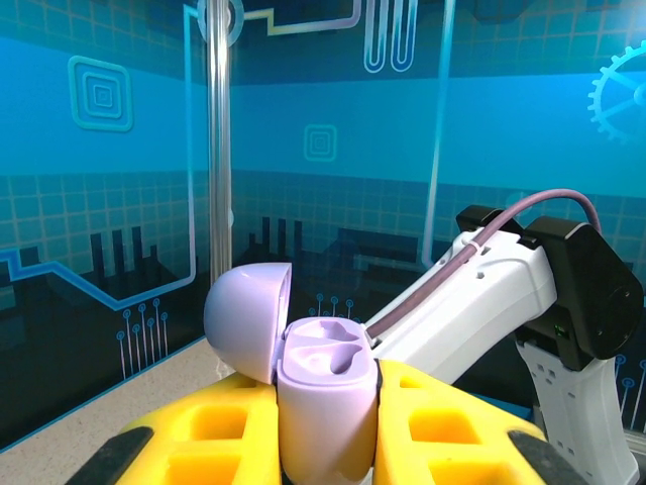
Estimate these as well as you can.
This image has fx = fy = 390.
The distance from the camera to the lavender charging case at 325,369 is 76 mm.
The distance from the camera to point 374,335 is 238 mm.
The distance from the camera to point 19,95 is 565 mm.
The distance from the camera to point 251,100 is 879 mm.
